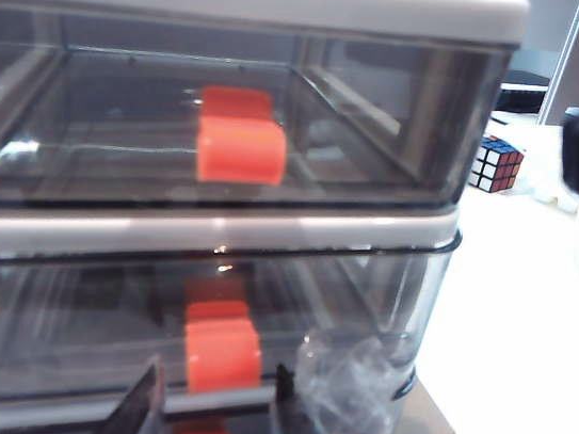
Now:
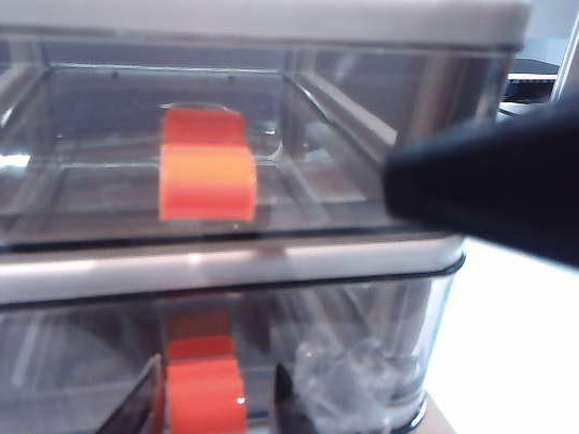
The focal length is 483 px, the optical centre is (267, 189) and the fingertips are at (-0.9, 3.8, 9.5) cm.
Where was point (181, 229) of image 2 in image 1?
[205, 196]
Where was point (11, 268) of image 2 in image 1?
[45, 222]
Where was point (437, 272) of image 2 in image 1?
[435, 249]
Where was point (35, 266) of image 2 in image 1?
[68, 221]
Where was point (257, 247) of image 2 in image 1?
[275, 216]
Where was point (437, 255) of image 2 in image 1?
[436, 232]
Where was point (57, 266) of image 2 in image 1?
[89, 224]
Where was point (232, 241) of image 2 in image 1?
[252, 209]
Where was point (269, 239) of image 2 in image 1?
[286, 209]
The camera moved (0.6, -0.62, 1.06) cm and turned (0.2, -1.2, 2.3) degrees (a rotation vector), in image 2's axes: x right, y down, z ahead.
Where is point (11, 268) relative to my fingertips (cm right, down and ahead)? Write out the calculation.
In image 1: (45, 222)
Lens distortion: small
Without the rotation = (45, 222) rotated by (-0.2, 1.2, -2.3) degrees = (59, 232)
Parallax in x = 59 − 11 = 48 px
Pixels from centre = 59 − 267 = -208 px
Depth = (focal length × move right − pixels from centre × move ahead) ÷ parallax = (483 × 0.6 − (-208) × 1.06) ÷ 48 = (289.8 − (-220.48)) ÷ 48 = 510.28 ÷ 48 = 10.6 cm
Right of the camera = (x − centre x) × depth ÷ focal length = (11 − 267) × 10.6 ÷ 483 = -5.6 cm
Down from the camera = (y − centre y) × depth ÷ focal length = (268 − 189) × 10.6 ÷ 483 = 1.7 cm
Offset = (right, down, depth) − fingertips = (-5.6, 1.7, 10.6) − (-0.9, 3.8, 9.5) = (-4.7, -2.1, 1.1) cm
Between the fingers? no
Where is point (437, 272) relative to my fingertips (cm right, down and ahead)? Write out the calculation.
In image 1: (435, 249)
Lens distortion: small
Without the rotation = (435, 249) rotated by (-0.2, 1.2, -2.3) degrees = (449, 244)
Parallax in y = 244 − 272 = -28 px
Pixels from centre = 244 − 189 = 55 px
Depth = (focal length × move down − pixels from centre × move ahead) ÷ parallax = (483 × (-0.62) − 55 × 1.06) ÷ (-28) = (-299.46 − 58.3) ÷ (-28) = -357.76 ÷ (-28) = 12.8 cm
Right of the camera = (x − centre x) × depth ÷ focal length = (437 − 267) × 12.8 ÷ 483 = 4.5 cm
Down from the camera = (y − centre y) × depth ÷ focal length = (272 − 189) × 12.8 ÷ 483 = 2.2 cm
Offset = (right, down, depth) − fingertips = (4.5, 2.2, 12.8) − (-0.9, 3.8, 9.5) = (5.4, -1.6, 3.3) cm
Between the fingers? no
